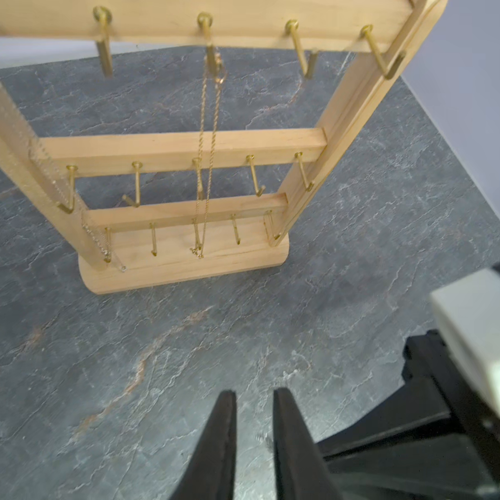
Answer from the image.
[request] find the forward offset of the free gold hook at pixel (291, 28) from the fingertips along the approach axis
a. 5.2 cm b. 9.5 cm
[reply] b.
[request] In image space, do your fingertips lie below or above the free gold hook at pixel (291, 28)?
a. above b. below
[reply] b.
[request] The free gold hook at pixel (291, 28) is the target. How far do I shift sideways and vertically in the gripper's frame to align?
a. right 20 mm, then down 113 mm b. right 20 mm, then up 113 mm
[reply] b.
